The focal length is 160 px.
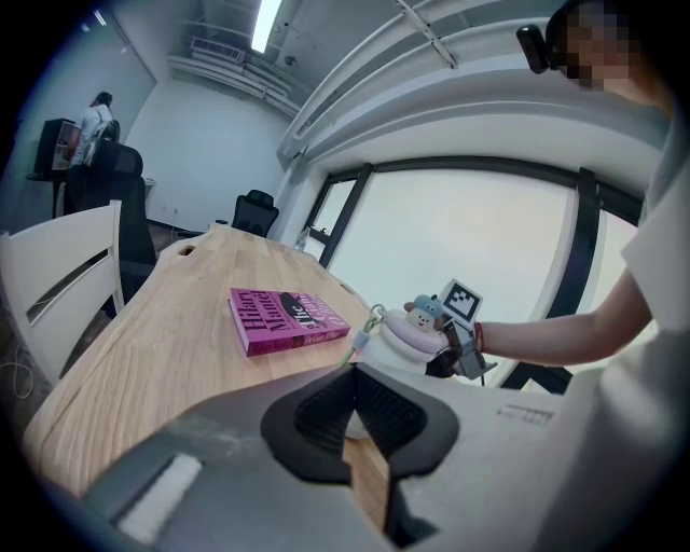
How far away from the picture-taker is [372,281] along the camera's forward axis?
121.0cm

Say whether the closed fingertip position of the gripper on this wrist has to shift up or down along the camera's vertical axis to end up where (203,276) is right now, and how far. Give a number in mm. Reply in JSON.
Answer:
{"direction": "up", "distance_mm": 63}

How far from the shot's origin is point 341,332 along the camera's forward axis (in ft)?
1.21

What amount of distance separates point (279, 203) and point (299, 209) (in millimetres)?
606

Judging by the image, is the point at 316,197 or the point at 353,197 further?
the point at 316,197

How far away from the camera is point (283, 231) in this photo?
2.15 metres

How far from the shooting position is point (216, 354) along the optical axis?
18.2 cm

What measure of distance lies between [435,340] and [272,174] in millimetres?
3394

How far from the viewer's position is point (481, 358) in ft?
0.68

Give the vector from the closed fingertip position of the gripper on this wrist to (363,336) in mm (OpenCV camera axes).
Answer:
(8, 11, 67)

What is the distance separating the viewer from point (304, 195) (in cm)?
207.7

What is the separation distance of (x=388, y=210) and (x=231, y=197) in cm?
273.1

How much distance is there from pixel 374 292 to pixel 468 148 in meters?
1.12

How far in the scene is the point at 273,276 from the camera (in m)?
0.54

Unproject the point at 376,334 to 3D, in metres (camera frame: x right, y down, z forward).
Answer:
(0.030, 0.060, 0.173)

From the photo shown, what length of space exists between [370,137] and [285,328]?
147.1 centimetres

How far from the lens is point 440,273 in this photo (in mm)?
837

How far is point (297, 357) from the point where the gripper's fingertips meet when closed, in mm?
197

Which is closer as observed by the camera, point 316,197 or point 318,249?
point 318,249

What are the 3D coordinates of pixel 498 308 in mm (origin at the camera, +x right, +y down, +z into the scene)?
(672, 129, 577)

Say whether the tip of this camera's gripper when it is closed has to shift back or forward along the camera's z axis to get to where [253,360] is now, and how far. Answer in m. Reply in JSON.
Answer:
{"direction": "forward", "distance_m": 0.100}

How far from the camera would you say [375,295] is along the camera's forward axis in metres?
1.16

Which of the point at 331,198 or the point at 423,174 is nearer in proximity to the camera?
the point at 423,174

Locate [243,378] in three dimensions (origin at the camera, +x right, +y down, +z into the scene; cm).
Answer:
(-14.1, 13.1, 17.3)

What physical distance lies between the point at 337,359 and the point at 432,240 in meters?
0.89

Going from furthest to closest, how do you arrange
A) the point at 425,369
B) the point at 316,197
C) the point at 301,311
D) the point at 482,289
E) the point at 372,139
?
the point at 316,197 → the point at 372,139 → the point at 482,289 → the point at 301,311 → the point at 425,369

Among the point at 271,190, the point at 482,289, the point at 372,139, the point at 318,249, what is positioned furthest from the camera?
the point at 271,190
